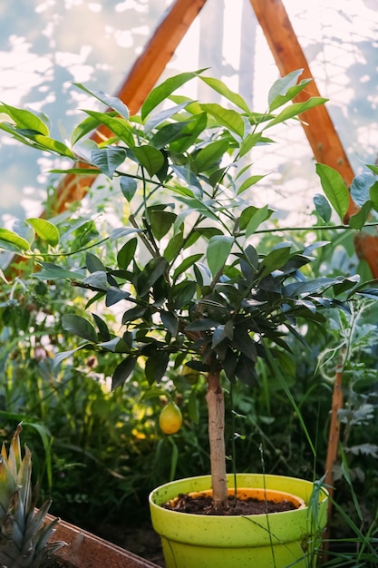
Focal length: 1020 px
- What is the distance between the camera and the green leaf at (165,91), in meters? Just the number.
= 1.530
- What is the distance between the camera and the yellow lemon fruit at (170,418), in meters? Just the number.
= 1.798
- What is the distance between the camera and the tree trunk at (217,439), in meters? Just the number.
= 1.728
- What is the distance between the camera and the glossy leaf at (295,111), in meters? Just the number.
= 1.544
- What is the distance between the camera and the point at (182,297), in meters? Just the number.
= 1.610
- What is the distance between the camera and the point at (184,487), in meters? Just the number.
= 1.864
